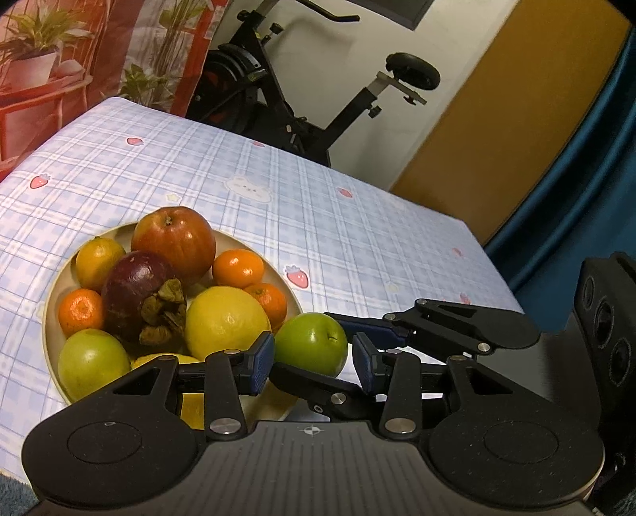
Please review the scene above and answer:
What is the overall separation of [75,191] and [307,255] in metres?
0.275

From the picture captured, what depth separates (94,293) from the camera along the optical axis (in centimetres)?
14.9

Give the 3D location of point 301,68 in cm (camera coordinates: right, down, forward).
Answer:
(-10.4, -103.5, 129.6)

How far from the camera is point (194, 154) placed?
37.4 centimetres

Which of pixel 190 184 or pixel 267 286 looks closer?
pixel 267 286

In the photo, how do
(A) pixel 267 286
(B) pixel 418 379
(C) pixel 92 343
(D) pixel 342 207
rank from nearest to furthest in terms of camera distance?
(B) pixel 418 379
(C) pixel 92 343
(A) pixel 267 286
(D) pixel 342 207

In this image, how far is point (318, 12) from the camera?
101.7 cm

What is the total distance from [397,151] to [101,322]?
57.54 inches

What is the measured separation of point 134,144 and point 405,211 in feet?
1.646

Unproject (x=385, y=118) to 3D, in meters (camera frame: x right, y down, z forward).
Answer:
(0.314, -0.733, 1.305)

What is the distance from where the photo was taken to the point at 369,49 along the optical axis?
117.3cm

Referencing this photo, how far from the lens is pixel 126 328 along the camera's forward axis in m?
0.138

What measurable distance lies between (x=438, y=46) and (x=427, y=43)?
2.22 inches

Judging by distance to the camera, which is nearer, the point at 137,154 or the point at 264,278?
the point at 264,278

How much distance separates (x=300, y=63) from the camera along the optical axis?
1.281 meters

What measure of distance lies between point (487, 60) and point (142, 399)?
89.3 centimetres

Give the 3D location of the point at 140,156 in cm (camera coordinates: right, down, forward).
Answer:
(-23.6, -14.4, 31.6)

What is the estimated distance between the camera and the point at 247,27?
97.2 cm

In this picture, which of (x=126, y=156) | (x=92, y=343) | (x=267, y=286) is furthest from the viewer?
(x=126, y=156)

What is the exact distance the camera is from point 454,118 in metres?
0.655

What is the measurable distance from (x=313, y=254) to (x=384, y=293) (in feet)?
0.322

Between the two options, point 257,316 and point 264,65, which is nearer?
point 257,316

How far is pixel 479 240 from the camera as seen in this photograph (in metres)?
0.798
